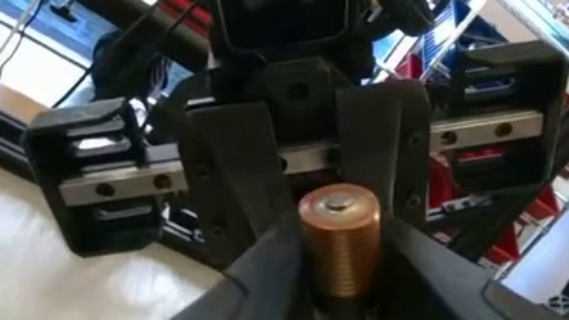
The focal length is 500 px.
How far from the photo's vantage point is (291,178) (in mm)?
160

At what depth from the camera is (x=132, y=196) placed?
187mm

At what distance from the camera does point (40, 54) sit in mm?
2707

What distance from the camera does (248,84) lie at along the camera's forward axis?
167 mm

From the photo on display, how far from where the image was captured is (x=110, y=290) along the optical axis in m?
0.423

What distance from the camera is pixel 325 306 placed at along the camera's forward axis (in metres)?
0.092

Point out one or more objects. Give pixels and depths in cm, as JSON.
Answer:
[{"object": "battery", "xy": [338, 264], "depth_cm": 8.7}]

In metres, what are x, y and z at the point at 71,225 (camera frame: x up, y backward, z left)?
(-0.023, -0.174, 0.075)

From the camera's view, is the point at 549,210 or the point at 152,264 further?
the point at 549,210

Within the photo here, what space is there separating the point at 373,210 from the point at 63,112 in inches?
4.73

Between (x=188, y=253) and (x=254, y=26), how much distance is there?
0.402 meters

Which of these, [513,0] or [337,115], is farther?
[513,0]

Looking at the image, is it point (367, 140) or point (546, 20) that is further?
point (546, 20)

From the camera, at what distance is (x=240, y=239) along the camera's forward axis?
6.53 inches

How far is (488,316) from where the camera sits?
0.061 metres

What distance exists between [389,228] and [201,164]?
81 millimetres

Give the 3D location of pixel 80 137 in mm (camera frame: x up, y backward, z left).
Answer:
(8, -168, 69)

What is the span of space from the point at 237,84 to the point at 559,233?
9.769 feet
